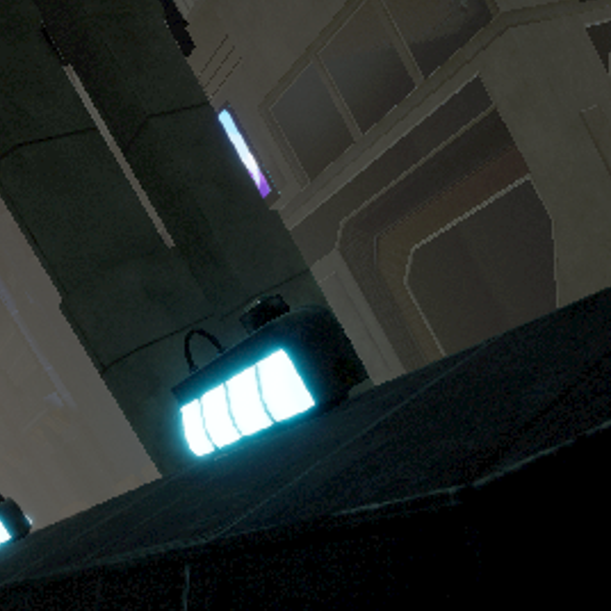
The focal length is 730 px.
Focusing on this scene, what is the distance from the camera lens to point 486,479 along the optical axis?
35.2 inches

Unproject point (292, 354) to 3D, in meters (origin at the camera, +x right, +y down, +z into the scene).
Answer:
(-0.04, 0.20, 2.84)

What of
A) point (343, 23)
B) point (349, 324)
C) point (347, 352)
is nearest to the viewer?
point (347, 352)

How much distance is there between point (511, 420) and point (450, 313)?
18.9 m

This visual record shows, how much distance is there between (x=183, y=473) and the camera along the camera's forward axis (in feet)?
13.1

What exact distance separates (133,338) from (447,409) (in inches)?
184

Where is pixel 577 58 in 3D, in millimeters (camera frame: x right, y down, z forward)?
(6284, -5573, 16834)

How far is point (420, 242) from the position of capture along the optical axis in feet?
63.7

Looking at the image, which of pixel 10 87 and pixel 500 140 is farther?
pixel 500 140

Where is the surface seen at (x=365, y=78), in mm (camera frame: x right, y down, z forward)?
(1634, -5608, 19218)

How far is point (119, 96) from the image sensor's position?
273 inches

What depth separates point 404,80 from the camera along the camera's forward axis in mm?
18345

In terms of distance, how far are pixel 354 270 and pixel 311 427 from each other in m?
19.2

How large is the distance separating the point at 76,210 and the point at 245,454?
144 inches

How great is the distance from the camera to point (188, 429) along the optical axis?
3.63m

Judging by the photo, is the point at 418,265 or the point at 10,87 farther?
the point at 418,265

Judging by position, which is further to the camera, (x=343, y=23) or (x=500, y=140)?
(x=343, y=23)

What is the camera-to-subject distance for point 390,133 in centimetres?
1892

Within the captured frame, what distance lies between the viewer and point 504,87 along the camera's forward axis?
1614cm

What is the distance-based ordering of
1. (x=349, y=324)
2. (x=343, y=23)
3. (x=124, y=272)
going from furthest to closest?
(x=349, y=324) > (x=343, y=23) > (x=124, y=272)

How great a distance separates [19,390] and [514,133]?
39.3 metres

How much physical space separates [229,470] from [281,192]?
20.4 meters

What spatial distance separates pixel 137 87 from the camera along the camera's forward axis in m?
6.81
